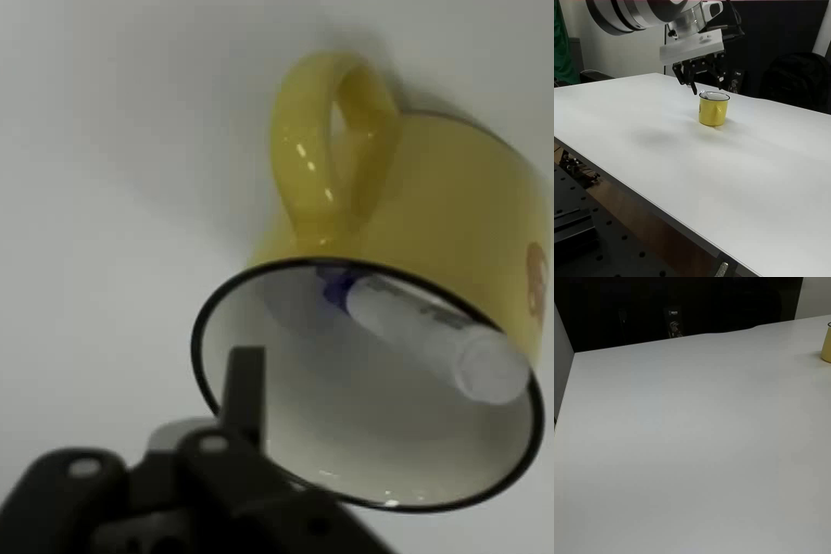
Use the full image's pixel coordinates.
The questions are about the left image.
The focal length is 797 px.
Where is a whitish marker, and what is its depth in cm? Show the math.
Pixel: (419, 328)
Edge pixels: (411, 355), (443, 306)
Size in the image = √((443 - 411)² + (355 - 306)²) = 59 px
Real size ≈ 1.5 cm
Distance = focal length · real size / size in the image = 797 · 1.5 / 59 = 20.3 cm
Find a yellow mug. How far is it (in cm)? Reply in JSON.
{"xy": [454, 195], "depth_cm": 21.1}
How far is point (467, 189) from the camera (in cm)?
21.6
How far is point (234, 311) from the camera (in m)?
0.228
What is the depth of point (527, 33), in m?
0.221
